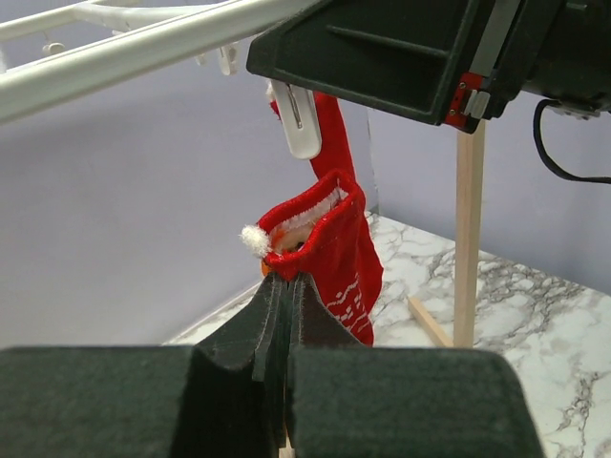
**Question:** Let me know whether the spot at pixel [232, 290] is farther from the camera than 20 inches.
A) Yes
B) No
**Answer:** A

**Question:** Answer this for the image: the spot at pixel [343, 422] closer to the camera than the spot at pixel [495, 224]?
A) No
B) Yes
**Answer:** B

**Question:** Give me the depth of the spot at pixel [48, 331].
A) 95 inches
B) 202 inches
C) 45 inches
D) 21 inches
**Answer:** D

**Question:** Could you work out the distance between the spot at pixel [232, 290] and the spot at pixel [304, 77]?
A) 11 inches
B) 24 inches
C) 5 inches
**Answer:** B

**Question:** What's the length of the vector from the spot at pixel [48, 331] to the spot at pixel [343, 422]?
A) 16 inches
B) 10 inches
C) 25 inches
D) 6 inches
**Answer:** C

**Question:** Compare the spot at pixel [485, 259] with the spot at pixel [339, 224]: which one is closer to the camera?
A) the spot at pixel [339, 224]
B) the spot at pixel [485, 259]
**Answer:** A

